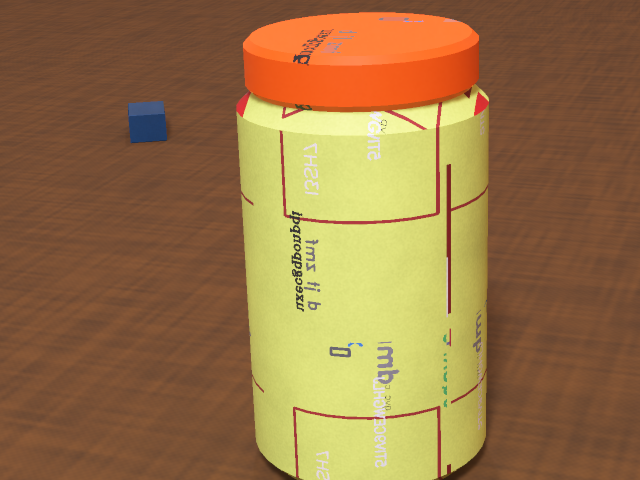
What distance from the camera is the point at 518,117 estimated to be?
78.2 centimetres

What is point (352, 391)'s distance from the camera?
0.365 m

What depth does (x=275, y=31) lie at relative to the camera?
0.372 meters

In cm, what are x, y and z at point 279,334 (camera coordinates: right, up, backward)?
(-1.2, -2.7, -37.0)

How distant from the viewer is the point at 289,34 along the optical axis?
0.367 metres

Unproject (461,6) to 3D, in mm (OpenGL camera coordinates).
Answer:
(125, 206, -1143)

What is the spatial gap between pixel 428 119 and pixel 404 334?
0.061 m

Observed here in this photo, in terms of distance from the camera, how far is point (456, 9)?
3.707 ft

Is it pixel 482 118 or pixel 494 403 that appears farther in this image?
pixel 494 403

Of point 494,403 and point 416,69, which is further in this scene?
point 494,403

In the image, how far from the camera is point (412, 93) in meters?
0.340

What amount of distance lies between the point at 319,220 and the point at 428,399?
6.3 centimetres

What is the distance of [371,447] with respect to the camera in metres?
0.370

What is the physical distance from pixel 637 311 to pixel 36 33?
0.722m

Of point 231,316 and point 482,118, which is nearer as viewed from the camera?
point 482,118

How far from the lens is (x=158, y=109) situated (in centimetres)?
76.3

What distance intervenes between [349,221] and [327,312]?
28 mm
